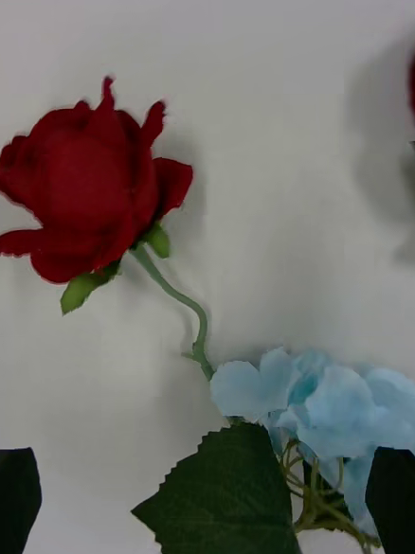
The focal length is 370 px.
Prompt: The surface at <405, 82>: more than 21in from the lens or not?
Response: no

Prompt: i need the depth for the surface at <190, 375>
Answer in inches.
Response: 9.1in

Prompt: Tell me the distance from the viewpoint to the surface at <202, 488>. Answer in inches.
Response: 6.0in

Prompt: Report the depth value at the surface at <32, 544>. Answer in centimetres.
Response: 23.9cm

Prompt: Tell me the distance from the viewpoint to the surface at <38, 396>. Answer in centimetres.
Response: 21.8cm

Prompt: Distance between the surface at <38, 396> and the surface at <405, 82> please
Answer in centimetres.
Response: 28.4cm

